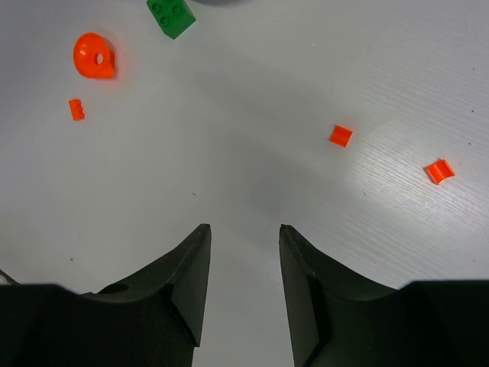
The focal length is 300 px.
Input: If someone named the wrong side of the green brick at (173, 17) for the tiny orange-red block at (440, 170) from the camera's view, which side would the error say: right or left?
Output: Left.
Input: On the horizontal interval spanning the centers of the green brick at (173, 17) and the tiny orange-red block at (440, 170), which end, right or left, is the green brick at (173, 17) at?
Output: Left.
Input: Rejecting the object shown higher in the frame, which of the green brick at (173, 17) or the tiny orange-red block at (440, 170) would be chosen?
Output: The tiny orange-red block.
